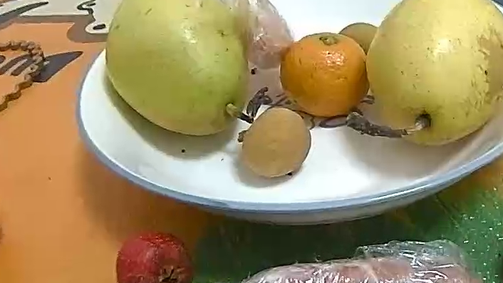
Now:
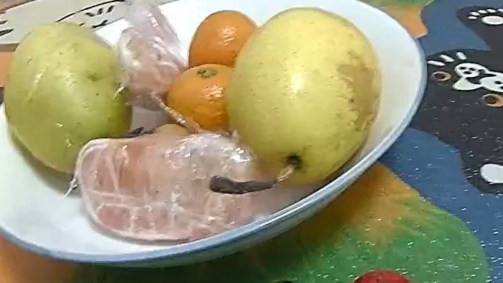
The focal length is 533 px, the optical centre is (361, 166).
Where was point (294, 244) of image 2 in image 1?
[437, 204]
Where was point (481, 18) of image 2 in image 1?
out of view
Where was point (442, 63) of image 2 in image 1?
out of view
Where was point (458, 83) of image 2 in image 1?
out of view
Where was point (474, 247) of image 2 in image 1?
out of view
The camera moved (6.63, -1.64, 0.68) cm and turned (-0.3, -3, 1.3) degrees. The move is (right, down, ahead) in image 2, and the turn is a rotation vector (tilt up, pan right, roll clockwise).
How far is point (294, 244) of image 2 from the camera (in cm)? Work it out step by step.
Match in image 1: (437, 204)
Lens distortion: small
Corrected for the turn = (437, 204) rotated by (0.3, 3, -1.3) degrees = (467, 199)
Parallax in x = 467 - 294 = 173 px
Pixels from centre = 467 - 361 = 106 px
Depth = (focal length * move right - pixels from centre * move ahead) / parallax = (533 * 6.63 - 106 * 0.68) / 173 = (3533.79 - 72.08) / 173 = 3461.71 / 173 = 20.0 cm
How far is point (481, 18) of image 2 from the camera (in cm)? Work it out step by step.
Match in image 1: out of view, so can't triangulate
Depth by eye ~ 34.4 cm
